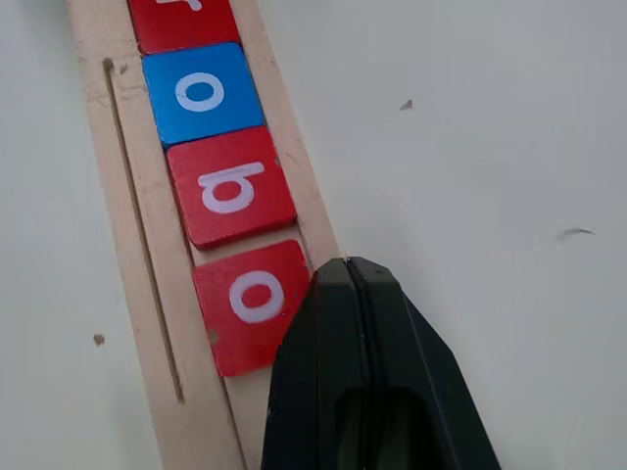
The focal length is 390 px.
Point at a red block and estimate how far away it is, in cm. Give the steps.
Position in the image: (229, 180)
Edge pixels: (178, 200), (281, 171)
Size in pixels = √((281 − 178)² + (200 − 171)²) = 107 px
Actual size ≈ 3.0 cm
Depth = focal length × actual size ÷ size in pixels = 390 × 3.0 ÷ 107 = 10.9 cm
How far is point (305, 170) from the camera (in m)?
0.117
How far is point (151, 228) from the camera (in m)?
0.104
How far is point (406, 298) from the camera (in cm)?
7.8
